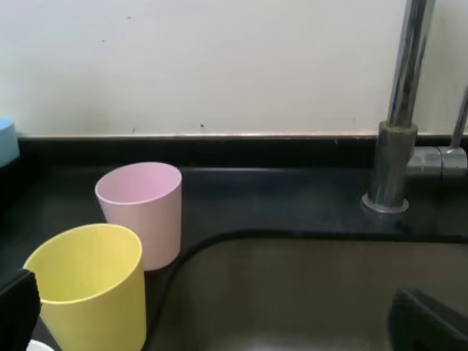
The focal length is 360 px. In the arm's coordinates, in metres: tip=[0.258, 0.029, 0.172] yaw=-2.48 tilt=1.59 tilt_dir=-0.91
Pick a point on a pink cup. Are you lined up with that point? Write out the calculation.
Pink cup: pixel (142, 212)
Going straight down, the gripper lands: below the image
Offset right in the image ≈ -0.071 m
Offset up in the image ≈ 0.178 m
Image right, in the arm's axes = (cos(yaw), sin(yaw)) = (cos(-2.48), sin(-2.48)) = (-0.789, -0.614)
Image up, in the arm's axes = (-sin(yaw), cos(yaw)) = (0.614, -0.789)
Move = offset right × image right + offset up × image up = -0.071 × (-0.789, -0.614) + 0.178 × (0.614, -0.789) = (0.165, -0.097) m
New position = tip + move = (0.258, 0.029) + (0.165, -0.097) = (0.423, -0.068) m
Distance to move = √(0.165² + (-0.097)²) = 0.191 m
Lined up (within 0.02 m)? 0.191 ≥ 0.02, so no
